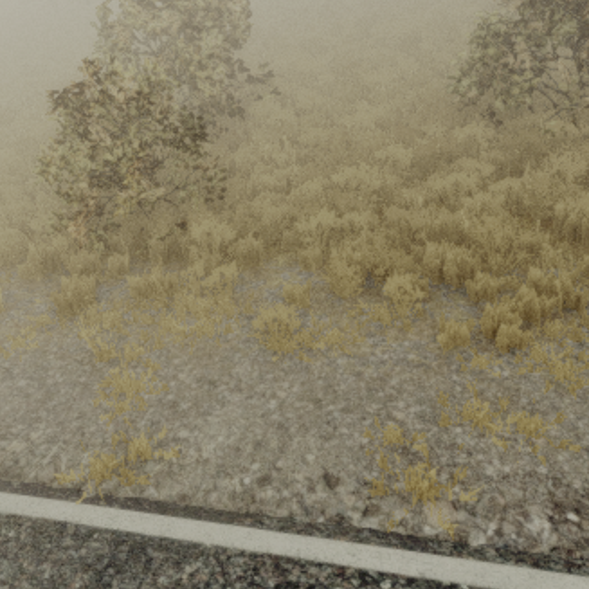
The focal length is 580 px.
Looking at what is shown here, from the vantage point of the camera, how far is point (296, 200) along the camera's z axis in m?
7.77

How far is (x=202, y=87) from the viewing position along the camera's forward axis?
9.65 meters

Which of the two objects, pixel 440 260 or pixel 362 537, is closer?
pixel 362 537

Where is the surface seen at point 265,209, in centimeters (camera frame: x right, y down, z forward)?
(-41, -117, 770)

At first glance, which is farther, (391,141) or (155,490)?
(391,141)

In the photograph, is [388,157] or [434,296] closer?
[434,296]

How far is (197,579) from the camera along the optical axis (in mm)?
3786

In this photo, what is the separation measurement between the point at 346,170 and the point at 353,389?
3.86 m

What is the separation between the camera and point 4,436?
16.7 ft

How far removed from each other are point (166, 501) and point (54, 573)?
0.88m

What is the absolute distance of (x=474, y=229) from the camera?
6.44m

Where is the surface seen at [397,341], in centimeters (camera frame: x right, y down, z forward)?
(94, 41, 574)

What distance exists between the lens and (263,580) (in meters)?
3.76

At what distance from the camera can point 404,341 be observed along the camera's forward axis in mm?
5730

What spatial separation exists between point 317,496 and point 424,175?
6.09 meters

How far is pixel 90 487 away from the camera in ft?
14.7

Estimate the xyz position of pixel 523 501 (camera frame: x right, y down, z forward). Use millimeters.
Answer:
(1499, 1351, 4305)

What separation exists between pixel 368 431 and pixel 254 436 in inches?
35.9

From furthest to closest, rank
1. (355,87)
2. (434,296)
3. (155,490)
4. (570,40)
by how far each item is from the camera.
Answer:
(355,87) > (570,40) > (434,296) > (155,490)

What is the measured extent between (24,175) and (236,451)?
797 centimetres

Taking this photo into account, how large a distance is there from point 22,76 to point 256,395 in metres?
16.2

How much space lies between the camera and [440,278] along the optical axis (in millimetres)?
6443

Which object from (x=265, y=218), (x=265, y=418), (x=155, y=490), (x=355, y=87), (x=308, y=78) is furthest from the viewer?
(x=308, y=78)
